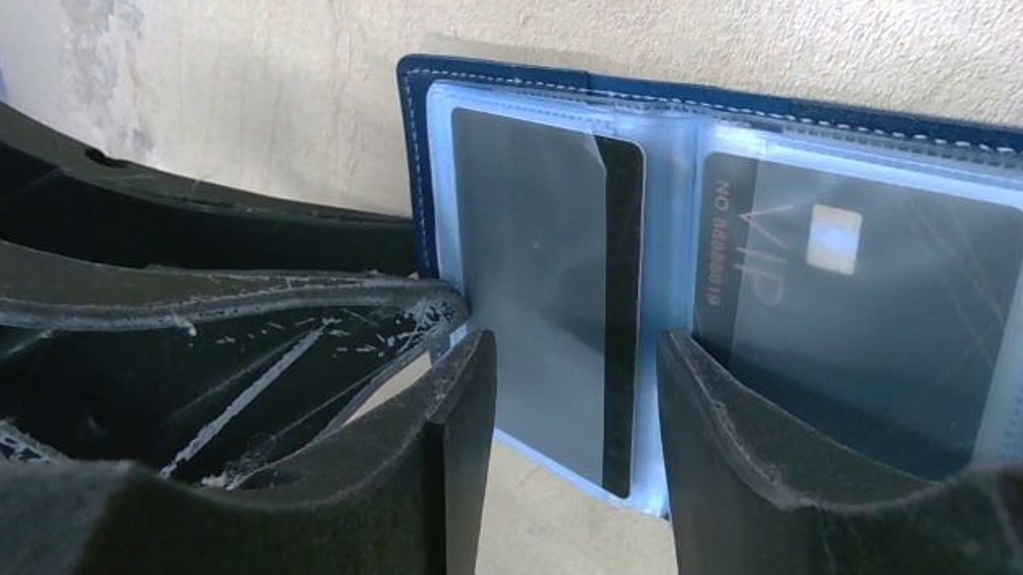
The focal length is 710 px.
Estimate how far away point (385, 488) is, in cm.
6.8
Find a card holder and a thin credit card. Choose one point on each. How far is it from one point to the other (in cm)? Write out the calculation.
Card holder: at (653, 116), depth ≈ 13.4 cm
Thin credit card: at (859, 270), depth ≈ 11.8 cm
Gap in the image plane ≈ 4.4 cm
Depth gap = 13.4 - 11.8 = 1.6 cm
Total distance = √(gap in the image plane² + depth gap²) = √(4.4² + 1.6²) = 4.7 cm
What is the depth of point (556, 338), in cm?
16.5
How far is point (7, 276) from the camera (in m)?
0.12
